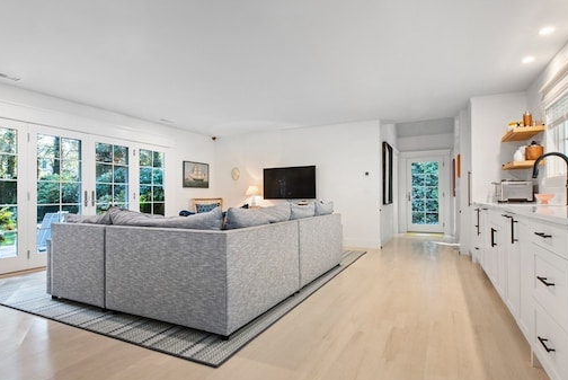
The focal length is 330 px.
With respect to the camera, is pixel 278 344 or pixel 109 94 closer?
pixel 278 344

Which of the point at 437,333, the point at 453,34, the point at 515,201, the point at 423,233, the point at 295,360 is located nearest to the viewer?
the point at 295,360

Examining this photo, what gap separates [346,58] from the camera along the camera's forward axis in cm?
342

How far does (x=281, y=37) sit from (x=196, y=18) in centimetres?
75

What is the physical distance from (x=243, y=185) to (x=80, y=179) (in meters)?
3.39

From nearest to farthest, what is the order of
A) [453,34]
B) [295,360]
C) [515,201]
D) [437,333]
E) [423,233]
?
[295,360] → [437,333] → [453,34] → [515,201] → [423,233]

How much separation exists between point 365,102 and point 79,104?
14.1 ft

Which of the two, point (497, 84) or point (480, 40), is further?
point (497, 84)

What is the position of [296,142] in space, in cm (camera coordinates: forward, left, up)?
(689, -25, 98)

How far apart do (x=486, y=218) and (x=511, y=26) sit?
68.8 inches

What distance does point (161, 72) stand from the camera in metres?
3.70

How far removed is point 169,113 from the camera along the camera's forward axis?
5.52 meters

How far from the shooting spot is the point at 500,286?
2688mm

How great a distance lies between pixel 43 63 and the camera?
334 centimetres

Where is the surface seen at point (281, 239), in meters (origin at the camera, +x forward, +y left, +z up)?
(2.85, 0.03, -0.43)

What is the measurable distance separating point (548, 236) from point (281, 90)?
348cm

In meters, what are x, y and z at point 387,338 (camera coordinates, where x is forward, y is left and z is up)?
(2.21, -0.68, -0.99)

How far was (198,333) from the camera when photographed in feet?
7.38

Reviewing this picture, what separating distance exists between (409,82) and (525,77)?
1.30 meters

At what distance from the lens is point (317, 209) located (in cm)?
398

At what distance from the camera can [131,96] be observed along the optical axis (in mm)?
4555

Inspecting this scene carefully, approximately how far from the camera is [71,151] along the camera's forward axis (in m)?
4.71

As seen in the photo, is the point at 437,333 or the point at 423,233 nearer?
the point at 437,333
